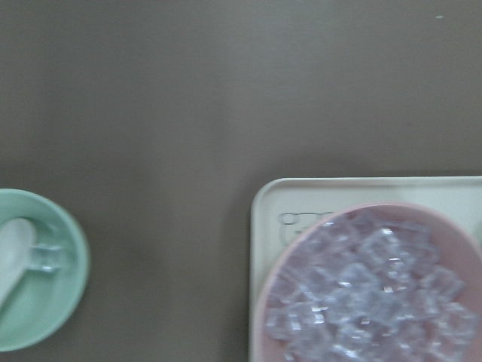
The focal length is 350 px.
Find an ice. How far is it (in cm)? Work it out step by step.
Position in the image: (442, 280)
Edges: (430, 273), (458, 294)
Size in the image = √((458 − 430)² + (294 − 273)²) = 35 px
Real size ≈ 2.9 cm
Depth = focal length × real size ÷ size in the image = 350 × 2.9 ÷ 35 = 29.0 cm
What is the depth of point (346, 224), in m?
0.296
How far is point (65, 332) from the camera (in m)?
0.344
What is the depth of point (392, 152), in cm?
37.2
